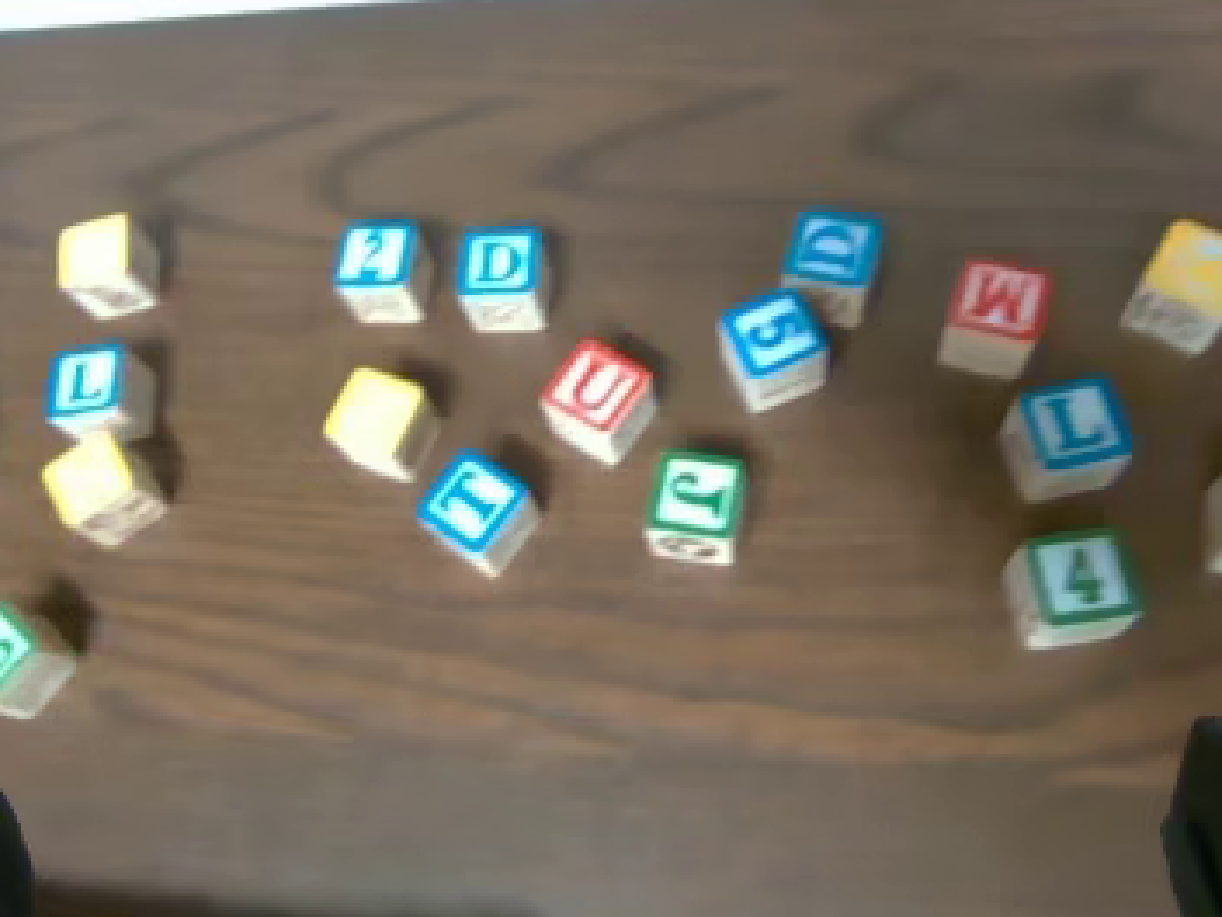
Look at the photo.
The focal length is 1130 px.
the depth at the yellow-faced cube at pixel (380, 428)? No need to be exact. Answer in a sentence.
Judging by eye, the yellow-faced cube at pixel (380, 428) is 42 cm from the camera.

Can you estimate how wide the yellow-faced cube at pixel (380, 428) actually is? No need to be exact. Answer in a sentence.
Side to side, the width of the yellow-faced cube at pixel (380, 428) is about 4 cm.

